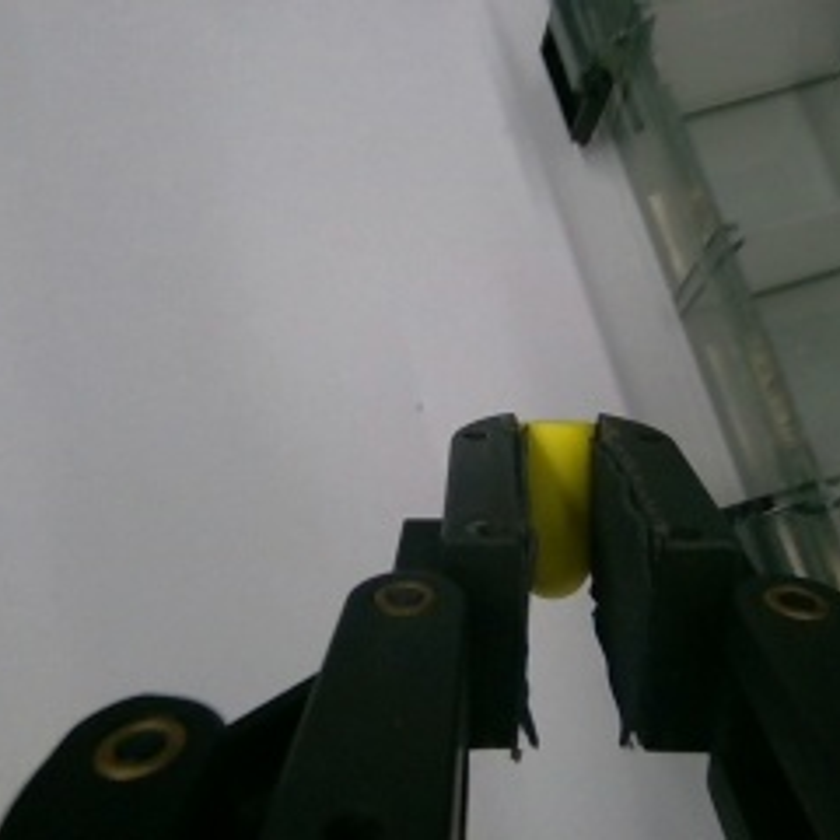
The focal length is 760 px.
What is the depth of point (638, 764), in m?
0.160
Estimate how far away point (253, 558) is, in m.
0.172
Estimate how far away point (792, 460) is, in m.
0.132
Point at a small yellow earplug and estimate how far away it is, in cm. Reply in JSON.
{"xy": [558, 442], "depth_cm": 9.0}
